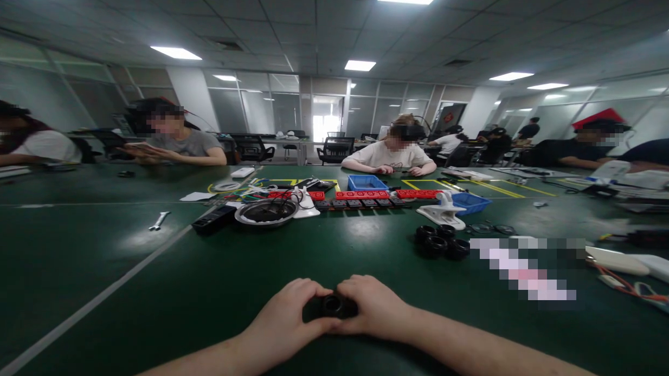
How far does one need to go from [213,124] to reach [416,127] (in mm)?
6178

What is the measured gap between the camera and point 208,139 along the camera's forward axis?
1123 mm

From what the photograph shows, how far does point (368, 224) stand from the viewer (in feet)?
1.605

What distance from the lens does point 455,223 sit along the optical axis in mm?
497

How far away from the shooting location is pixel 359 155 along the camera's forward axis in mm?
1129

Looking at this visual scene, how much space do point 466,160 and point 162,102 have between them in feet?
13.089

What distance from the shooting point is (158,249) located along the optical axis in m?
0.359

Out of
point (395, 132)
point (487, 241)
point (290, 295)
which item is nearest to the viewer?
point (290, 295)

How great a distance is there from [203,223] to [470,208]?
2.579 feet

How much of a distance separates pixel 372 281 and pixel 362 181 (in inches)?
23.31

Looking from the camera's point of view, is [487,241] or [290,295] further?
[487,241]

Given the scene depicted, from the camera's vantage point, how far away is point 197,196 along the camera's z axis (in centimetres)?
63.0

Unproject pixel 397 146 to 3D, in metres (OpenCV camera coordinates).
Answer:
(0.398, -0.349, 1.061)

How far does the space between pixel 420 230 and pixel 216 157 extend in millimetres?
1283

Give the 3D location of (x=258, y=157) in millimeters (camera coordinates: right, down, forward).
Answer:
(-1198, -632, 2667)

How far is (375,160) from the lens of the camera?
1172 millimetres

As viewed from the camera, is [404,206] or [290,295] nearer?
[290,295]

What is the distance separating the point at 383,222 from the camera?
505 millimetres

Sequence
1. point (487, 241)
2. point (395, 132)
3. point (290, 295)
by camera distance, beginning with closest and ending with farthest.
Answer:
1. point (290, 295)
2. point (487, 241)
3. point (395, 132)

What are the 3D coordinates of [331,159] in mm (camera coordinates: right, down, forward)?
(-44, -594, 2645)

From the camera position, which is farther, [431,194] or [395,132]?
[395,132]

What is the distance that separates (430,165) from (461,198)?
21.88 inches

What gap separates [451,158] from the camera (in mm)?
2731
